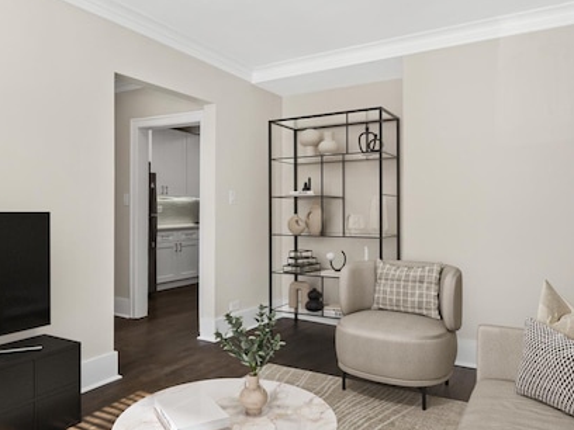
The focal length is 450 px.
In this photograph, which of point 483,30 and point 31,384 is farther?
point 483,30

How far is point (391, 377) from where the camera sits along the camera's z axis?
2752 mm

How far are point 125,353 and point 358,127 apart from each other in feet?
9.77

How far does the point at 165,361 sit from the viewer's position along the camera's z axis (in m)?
3.66

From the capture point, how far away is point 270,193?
4.84 m

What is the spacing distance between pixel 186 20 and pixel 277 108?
1724mm

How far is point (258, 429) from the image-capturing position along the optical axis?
5.86 feet

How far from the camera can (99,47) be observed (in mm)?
3176

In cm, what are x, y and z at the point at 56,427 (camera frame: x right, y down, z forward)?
(-122, 114, 257)

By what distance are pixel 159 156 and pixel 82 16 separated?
12.4ft

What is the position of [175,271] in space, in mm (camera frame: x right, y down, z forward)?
(-1652, 848, 6968)

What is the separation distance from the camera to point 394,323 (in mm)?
2861

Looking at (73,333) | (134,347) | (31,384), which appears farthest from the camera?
(134,347)

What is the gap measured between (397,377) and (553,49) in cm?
252

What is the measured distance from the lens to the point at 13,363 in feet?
7.81

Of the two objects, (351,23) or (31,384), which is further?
(351,23)

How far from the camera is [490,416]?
171cm

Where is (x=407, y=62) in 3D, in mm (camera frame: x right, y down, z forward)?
(1013, -1279, 3675)

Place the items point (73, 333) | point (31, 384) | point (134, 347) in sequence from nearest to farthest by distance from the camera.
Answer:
point (31, 384)
point (73, 333)
point (134, 347)

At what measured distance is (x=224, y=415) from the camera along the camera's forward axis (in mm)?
1758

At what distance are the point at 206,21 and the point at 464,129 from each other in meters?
2.16

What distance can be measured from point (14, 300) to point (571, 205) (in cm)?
353
